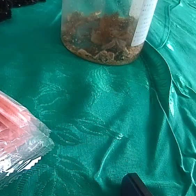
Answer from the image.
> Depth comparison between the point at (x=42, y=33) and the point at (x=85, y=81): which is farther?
point at (x=42, y=33)
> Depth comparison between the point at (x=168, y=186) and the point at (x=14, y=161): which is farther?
point at (x=168, y=186)
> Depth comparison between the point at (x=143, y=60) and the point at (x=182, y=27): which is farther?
point at (x=182, y=27)
